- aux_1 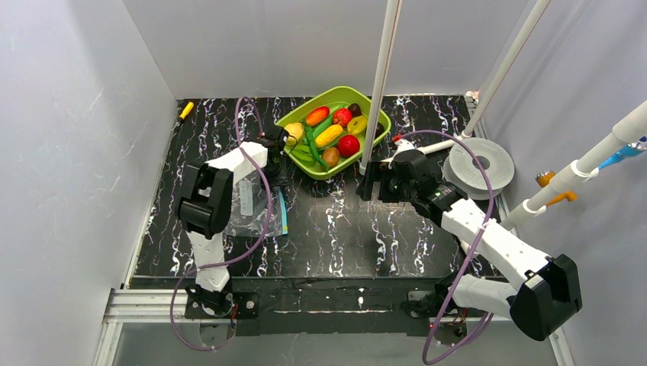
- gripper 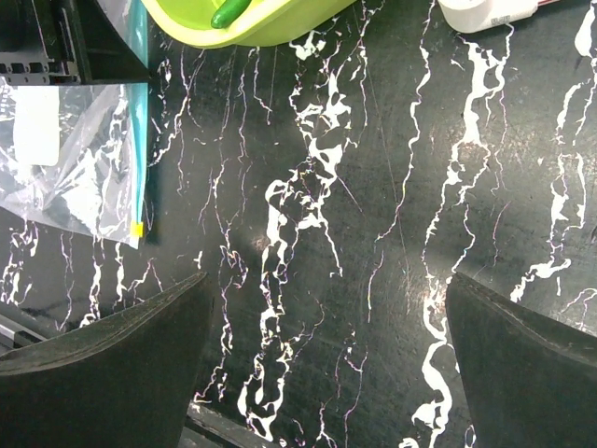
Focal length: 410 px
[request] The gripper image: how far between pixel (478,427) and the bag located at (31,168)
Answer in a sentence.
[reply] The real-world distance between pixel (478,427) and the bag located at (31,168) is approximately 51.0 cm.
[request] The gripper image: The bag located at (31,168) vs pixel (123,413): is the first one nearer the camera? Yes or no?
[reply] no
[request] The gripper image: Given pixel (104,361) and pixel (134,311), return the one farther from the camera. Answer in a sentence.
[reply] Checking pixel (104,361) against pixel (134,311), the farther from the camera turns out to be pixel (134,311).
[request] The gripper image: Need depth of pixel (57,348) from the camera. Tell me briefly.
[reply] Measured from the camera, pixel (57,348) is 8.3 cm away.
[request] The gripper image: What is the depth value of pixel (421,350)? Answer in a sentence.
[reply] From the look of it, pixel (421,350) is 27.6 cm from the camera.
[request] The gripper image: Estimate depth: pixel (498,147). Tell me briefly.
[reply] The z-distance from the camera to pixel (498,147) is 24.5 cm.
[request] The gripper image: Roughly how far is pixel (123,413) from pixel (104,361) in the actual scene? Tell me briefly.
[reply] The estimated distance from pixel (104,361) to pixel (123,413) is 1.6 cm.
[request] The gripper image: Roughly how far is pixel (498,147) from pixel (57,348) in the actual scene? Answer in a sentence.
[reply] The vector from pixel (498,147) to pixel (57,348) has a length of 24.8 cm.
